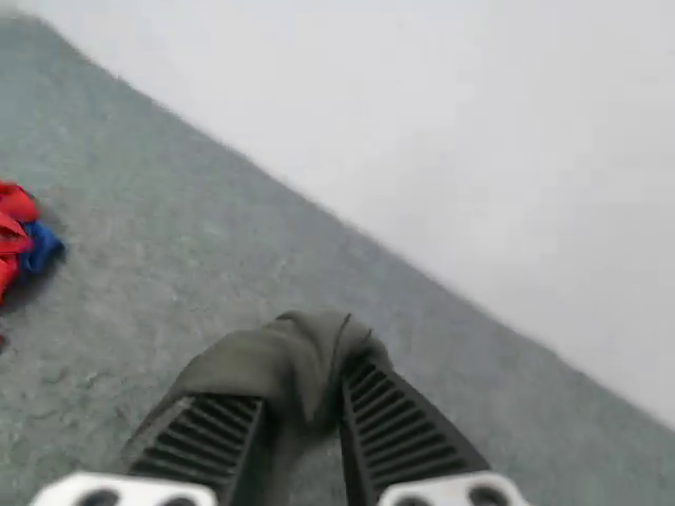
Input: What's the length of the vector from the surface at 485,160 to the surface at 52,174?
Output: 0.421 m.
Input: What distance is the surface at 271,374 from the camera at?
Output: 0.105 m.
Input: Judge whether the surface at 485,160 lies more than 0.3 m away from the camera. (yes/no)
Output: Yes.
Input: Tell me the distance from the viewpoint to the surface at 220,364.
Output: 0.105 m.
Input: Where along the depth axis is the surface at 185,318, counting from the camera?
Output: 0.420 m.
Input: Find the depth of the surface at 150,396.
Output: 0.373 m.
